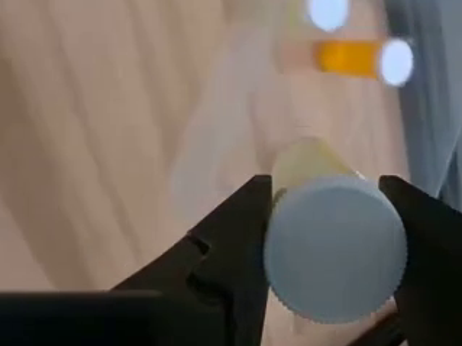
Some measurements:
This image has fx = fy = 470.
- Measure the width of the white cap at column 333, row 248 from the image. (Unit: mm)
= 25
